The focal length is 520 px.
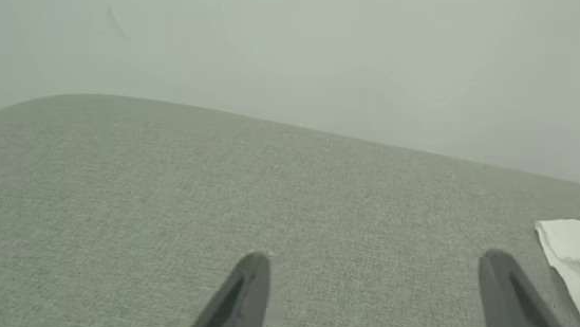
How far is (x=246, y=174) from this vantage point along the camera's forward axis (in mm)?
363

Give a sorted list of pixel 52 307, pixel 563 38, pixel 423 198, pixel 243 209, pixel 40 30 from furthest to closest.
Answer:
1. pixel 40 30
2. pixel 563 38
3. pixel 423 198
4. pixel 243 209
5. pixel 52 307

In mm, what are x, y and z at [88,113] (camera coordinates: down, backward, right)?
(-39, -463, -164)

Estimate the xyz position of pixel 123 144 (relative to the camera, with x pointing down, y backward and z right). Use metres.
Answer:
(-0.012, -0.399, -0.119)

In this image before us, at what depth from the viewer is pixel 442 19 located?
1.875ft

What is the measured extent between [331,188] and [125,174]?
0.440 feet

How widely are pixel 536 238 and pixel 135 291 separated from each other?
24.4 centimetres

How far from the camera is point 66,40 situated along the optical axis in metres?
0.679

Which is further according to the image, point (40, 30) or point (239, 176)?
point (40, 30)

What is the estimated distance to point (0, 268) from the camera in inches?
10.45

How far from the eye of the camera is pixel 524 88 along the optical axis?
575mm

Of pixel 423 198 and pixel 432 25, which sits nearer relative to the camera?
pixel 423 198

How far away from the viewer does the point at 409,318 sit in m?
0.239

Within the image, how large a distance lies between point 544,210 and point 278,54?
0.369 meters

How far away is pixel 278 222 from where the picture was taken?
30.8 centimetres

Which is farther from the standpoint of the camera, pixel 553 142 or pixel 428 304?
pixel 553 142

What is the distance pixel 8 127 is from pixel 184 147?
140 millimetres

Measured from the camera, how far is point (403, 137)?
2.056 ft

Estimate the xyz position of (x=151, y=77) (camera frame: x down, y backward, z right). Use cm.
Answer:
(-10.0, -67.1, -16.2)

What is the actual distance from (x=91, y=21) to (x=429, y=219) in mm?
503

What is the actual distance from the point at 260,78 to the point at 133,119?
0.724ft

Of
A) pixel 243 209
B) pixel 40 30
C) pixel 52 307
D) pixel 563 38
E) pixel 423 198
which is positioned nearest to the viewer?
pixel 52 307

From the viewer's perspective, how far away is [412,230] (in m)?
0.312
